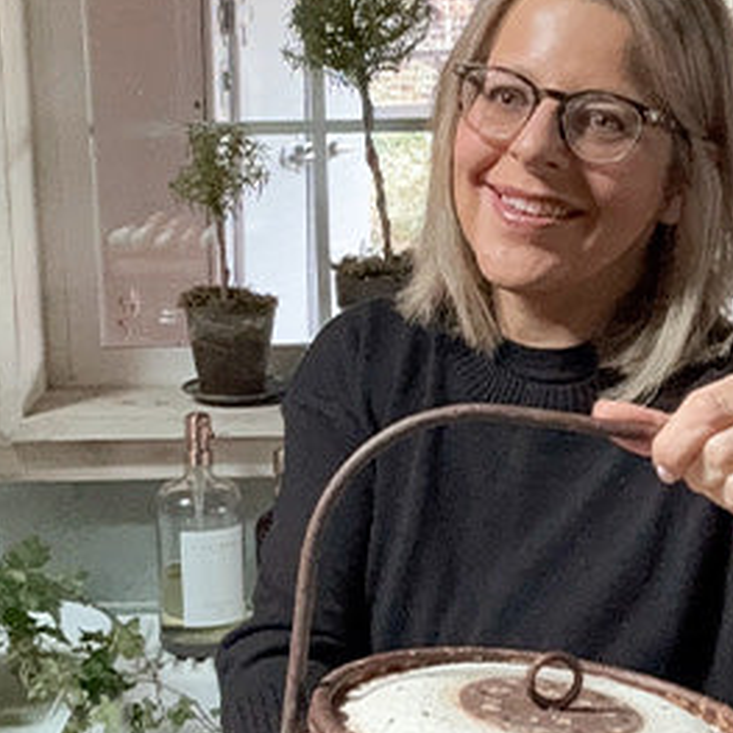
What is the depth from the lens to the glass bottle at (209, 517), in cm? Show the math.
Edges: (198, 409), (206, 652)
True size across the line of sight ≈ 22.4 cm
Size in the image = √((206 − 198)² + (652 − 409)²) = 243 px
Focal length ≈ 2420 px
Distance from the camera = focal length × true size / size in the image = 2420 × 22.4 / 243 = 223.1 cm
